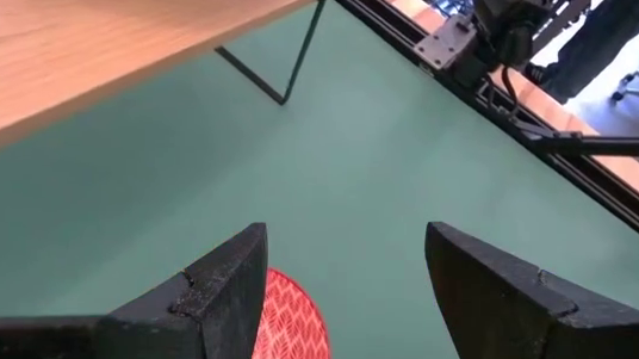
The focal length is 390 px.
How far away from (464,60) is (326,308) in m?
0.413

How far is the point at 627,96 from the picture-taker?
303.9cm

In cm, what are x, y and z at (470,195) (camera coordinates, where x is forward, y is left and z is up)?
(47.5, -18.4, -1.9)

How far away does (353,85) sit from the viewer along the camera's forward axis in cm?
51.3

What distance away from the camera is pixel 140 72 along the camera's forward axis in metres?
0.218

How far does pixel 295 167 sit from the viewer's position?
407 millimetres

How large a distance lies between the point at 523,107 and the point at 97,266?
1.978 ft

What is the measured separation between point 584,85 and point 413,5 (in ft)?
6.456

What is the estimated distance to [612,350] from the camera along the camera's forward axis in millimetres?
50

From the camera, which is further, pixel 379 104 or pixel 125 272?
pixel 379 104

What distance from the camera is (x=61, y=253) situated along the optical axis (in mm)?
288

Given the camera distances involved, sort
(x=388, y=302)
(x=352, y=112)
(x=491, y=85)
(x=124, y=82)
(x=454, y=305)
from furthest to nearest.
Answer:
(x=491, y=85) → (x=352, y=112) → (x=388, y=302) → (x=124, y=82) → (x=454, y=305)

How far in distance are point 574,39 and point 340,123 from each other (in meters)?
2.126

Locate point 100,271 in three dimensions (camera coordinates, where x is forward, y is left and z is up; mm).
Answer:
(292, 168, -70)

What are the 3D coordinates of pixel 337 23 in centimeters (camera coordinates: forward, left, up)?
(58.4, -2.8, 23.8)

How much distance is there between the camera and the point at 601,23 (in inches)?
73.19

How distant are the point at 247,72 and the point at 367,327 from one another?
0.312 meters

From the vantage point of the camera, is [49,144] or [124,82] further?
[49,144]

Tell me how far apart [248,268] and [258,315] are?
0.055 feet

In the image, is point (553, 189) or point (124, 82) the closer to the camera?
point (124, 82)

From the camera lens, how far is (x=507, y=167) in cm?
53.1

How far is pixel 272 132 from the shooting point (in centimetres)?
42.2

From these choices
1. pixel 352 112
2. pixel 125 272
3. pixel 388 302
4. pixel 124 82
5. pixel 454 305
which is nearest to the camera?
pixel 454 305
